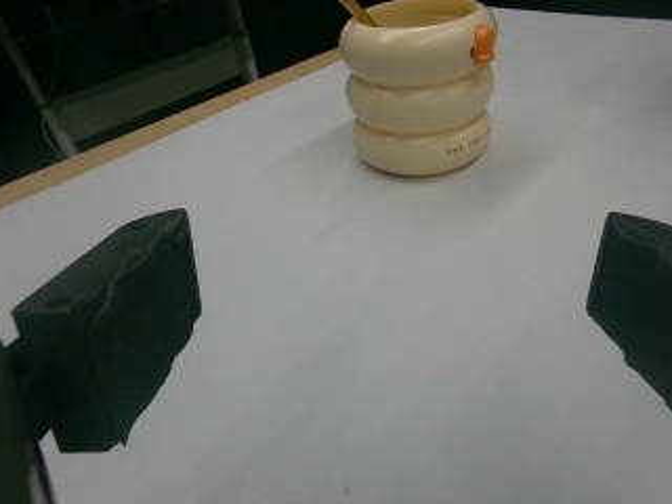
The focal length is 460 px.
Q: For this image, is the spot at pixel (431, 347) less than 4 inches away from the camera? Return a boolean.
A: false
Q: Pick the farther one: the spot at pixel (544, 19) or the holder seen at (421, 89).
A: the spot at pixel (544, 19)
Q: Any idea how far the holder seen at (421, 89) is from the spot at pixel (53, 53)?
A: 68.2 inches
Q: What is the depth value of the spot at pixel (410, 255)?
A: 10.4 inches
Q: which is deeper the spot at pixel (232, 297) or the spot at pixel (196, 223)
A: the spot at pixel (196, 223)
